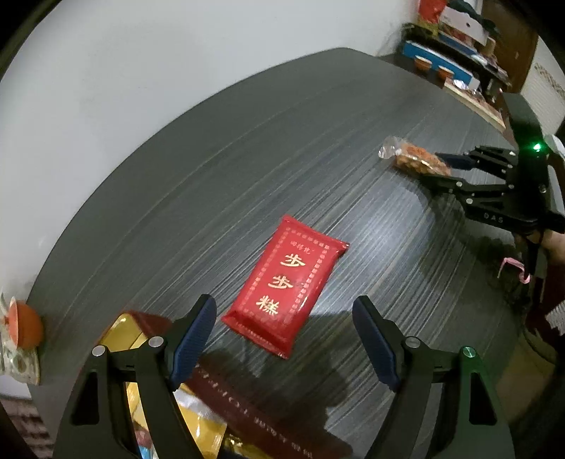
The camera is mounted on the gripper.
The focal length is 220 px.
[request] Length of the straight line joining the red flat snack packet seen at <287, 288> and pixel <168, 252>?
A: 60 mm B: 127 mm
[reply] B
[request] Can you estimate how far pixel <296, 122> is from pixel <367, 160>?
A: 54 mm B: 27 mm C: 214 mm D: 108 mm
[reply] D
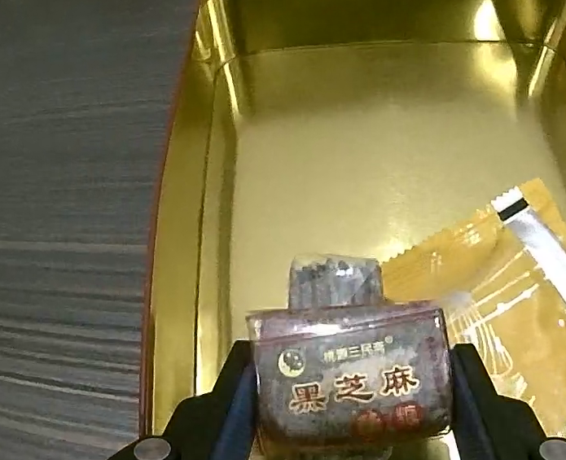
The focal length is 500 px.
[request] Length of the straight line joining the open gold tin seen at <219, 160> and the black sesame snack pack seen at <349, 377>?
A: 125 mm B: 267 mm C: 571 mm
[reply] A
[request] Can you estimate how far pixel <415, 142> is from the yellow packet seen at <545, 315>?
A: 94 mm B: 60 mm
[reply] A
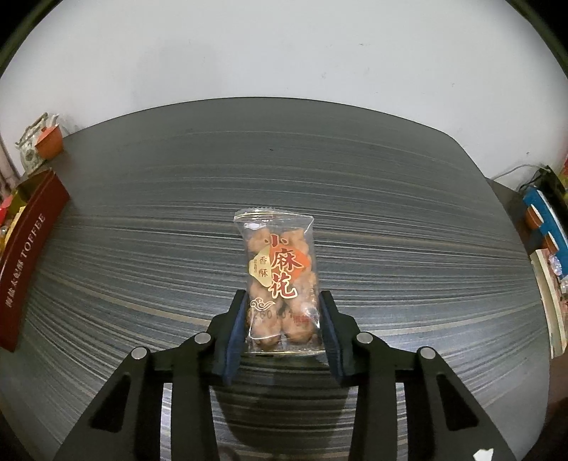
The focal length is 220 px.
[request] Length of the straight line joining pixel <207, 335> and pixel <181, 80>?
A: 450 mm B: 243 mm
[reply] A
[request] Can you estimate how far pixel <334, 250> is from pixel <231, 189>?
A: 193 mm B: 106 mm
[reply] B
